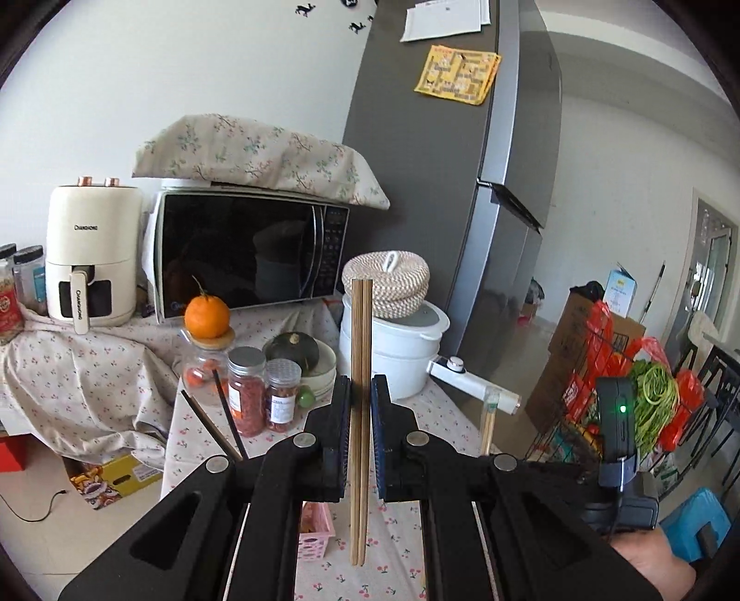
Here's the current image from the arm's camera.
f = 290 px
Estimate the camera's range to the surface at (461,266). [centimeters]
70.2 cm
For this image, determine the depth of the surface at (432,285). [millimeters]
771 mm
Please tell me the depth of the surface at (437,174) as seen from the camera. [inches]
27.6 in
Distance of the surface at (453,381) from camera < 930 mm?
Yes
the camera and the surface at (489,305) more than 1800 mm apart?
No
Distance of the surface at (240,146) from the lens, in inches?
16.7 in
